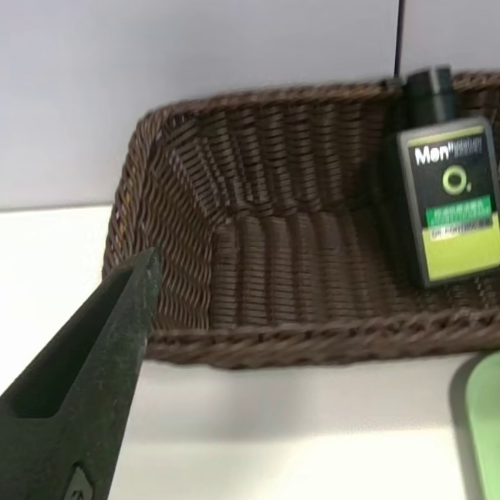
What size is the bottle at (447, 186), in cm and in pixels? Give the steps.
Real size ≈ 13.4 cm
Edges: (426, 69), (464, 279)
Size in pixels = √((464 - 426)² + (279 - 69)²) = 213 px
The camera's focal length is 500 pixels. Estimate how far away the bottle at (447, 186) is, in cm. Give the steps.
Depth = focal length × real size / size in pixels = 500 × 13.4 / 213 = 31.5 cm
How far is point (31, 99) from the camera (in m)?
0.362
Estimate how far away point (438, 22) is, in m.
0.316
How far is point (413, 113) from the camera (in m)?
0.319
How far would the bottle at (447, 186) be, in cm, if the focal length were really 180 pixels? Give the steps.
Depth = focal length × real size / size in pixels = 180 × 13.4 / 213 = 11.3 cm
